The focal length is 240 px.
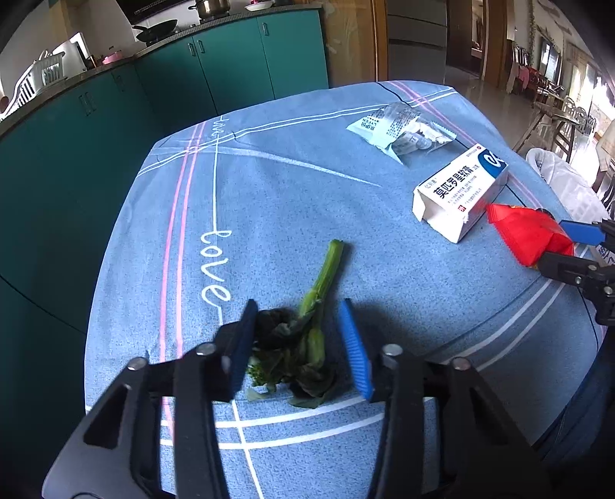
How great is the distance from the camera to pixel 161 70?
1.01 meters

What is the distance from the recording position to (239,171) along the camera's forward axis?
22.8 cm

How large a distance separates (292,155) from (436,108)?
25.5cm

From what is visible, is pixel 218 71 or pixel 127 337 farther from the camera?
pixel 218 71

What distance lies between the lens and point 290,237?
0.548 ft

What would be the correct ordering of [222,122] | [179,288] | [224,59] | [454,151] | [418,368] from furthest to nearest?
[224,59], [222,122], [454,151], [179,288], [418,368]

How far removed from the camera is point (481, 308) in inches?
4.42

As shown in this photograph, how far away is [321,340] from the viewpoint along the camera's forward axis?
112mm

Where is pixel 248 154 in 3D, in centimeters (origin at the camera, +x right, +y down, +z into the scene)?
(-5.5, -10.3, 24.6)

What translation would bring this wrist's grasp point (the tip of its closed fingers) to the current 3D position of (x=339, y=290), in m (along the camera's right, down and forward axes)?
(0.025, -0.009, 0.007)

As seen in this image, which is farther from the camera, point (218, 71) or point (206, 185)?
point (218, 71)

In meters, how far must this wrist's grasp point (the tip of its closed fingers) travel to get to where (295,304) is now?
0.006

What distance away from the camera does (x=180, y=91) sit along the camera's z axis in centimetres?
119.2

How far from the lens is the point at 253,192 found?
203 millimetres

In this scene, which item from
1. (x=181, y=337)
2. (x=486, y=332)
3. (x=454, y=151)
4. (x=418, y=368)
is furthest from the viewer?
(x=454, y=151)

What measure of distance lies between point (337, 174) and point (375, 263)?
0.10 meters

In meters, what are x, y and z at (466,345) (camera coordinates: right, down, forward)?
(0.097, 0.057, 0.102)

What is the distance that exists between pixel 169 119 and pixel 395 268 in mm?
1784

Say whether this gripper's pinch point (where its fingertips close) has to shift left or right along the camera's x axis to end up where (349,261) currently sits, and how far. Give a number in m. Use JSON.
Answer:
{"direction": "right", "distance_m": 0.033}

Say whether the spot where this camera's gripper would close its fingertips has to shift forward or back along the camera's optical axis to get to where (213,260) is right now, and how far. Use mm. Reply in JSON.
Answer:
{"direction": "forward", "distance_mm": 33}

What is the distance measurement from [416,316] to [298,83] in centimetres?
179.3

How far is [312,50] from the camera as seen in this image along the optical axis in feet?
4.03

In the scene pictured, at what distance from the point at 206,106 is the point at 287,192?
5.321ft

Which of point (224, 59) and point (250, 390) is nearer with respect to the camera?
point (250, 390)

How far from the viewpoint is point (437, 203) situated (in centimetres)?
13.5

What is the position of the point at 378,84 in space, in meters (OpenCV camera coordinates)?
(0.146, -0.297, 0.339)

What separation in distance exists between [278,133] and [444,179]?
0.661ft
